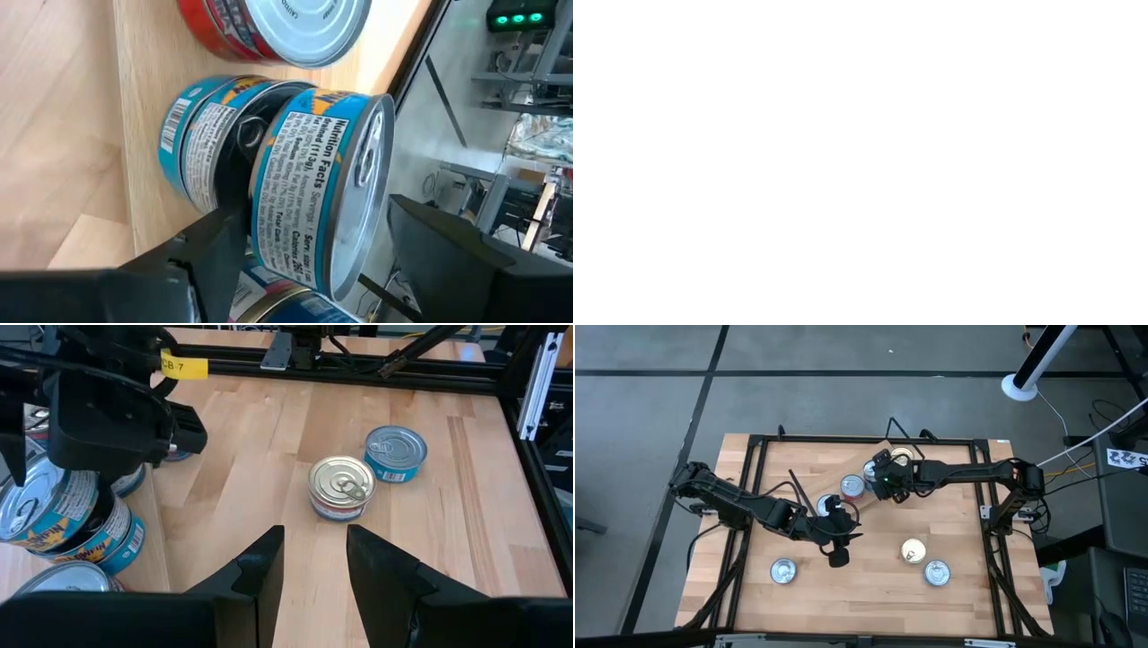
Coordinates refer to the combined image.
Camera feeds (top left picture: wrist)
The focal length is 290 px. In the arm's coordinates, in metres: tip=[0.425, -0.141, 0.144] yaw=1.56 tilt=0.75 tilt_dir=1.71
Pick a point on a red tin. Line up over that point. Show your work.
Red tin: pixel (259, 23)
Where the gripper would land: (165, 149)
Error right in the image ≈ 0.004 m
Error up in the image ≈ 0.070 m
Image right, in the arm's axes = (cos(yaw), sin(yaw)) = (cos(1.56), sin(1.56)) = (0.011, 1.000)
Image up, in the arm's axes = (-sin(yaw), cos(yaw)) = (-1.000, 0.011)
Move = error right × image right + error up × image up = 0.004 × (0.011, 1.000) + 0.070 × (-1.000, 0.011) = (-0.070, 0.005) m
Goal = tip + move = (0.425, -0.141) + (-0.070, 0.005) = (0.355, -0.136) m
Distance to move = √((-0.070)² + 0.005²) = 0.070 m
Lined up before moving (within 0.02 m)? 0.070 ≥ 0.02, so no
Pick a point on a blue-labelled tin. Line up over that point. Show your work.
Blue-labelled tin: pixel (313, 188)
Where the gripper would land: (165, 149)
Error right in the image ≈ -0.011 m, ignoring height (the point only appears right of the landing spot because of the viewpoint)
Error up in the image ≈ 0.015 m, ignoring height (the point only appears below the landing spot because of the viewpoint)
Image right, in the arm's axes = (cos(yaw), sin(yaw)) = (cos(1.56), sin(1.56)) = (0.011, 1.000)
Image up, in the arm's axes = (-sin(yaw), cos(yaw)) = (-1.000, 0.011)
Move = error right × image right + error up × image up = -0.011 × (0.011, 1.000) + 0.015 × (-1.000, 0.011) = (-0.015, -0.011) m
Goal = tip + move = (0.425, -0.141) + (-0.015, -0.011) = (0.410, -0.152) m
Distance to move = √((-0.015)² + (-0.011)²) = 0.019 m
Lined up before moving (within 0.02 m)? 0.019 < 0.02, so yes
